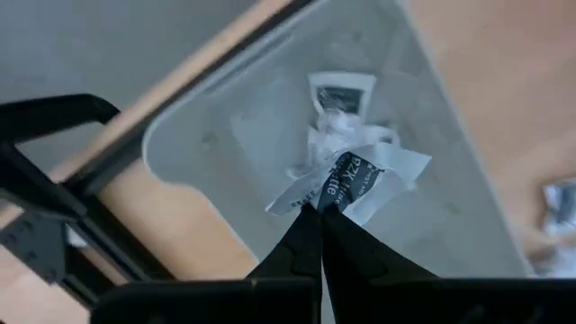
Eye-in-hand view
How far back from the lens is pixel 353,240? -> About 7.5 centimetres from the camera.
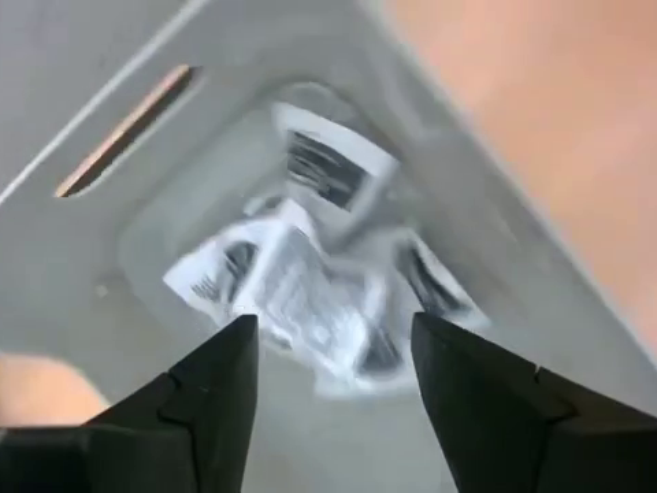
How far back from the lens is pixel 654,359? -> About 18.7 centimetres from the camera.
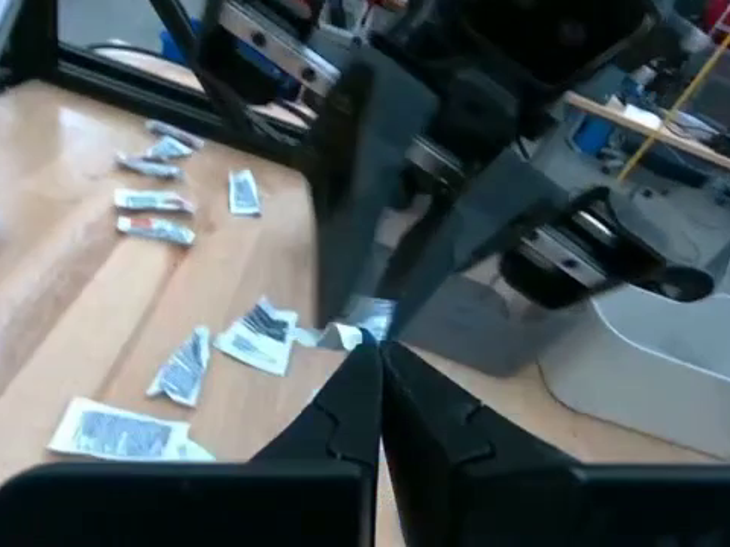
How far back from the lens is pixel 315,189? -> About 17.7 centimetres from the camera.
